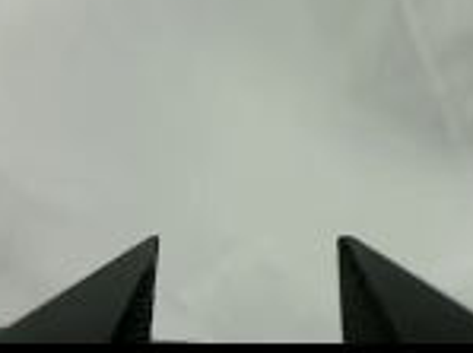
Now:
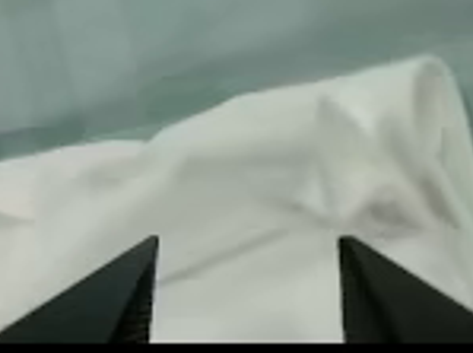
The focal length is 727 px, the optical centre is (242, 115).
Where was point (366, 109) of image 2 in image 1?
out of view
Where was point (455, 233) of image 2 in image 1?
out of view
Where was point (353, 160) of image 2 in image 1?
out of view
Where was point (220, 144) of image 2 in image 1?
out of view
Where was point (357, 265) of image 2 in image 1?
on the gripper
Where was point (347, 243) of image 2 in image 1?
on the gripper
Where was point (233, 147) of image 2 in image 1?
out of view
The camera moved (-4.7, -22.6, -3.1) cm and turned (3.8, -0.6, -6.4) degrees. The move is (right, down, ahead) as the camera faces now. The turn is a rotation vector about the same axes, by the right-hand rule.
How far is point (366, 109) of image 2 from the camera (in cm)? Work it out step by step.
Same point in image 1: out of view, so can't triangulate
Depth by eye ≈ 18.6 cm
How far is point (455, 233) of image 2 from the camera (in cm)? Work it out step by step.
Same point in image 1: out of view, so can't triangulate
Depth by eye ≈ 17.9 cm
